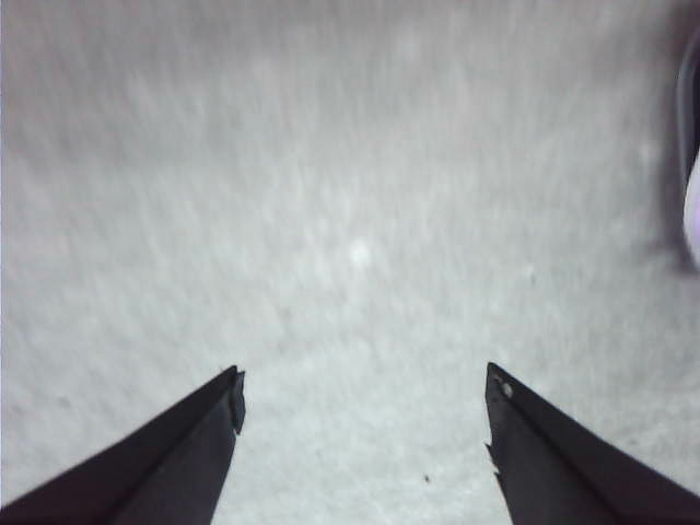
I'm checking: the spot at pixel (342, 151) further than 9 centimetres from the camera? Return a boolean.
True
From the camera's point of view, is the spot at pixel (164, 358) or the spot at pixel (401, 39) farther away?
spot at pixel (164, 358)
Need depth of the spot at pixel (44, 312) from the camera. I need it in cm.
21.4
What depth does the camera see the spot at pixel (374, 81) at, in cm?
18.9
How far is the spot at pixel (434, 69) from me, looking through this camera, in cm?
18.9
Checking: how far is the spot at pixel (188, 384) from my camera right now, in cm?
23.4
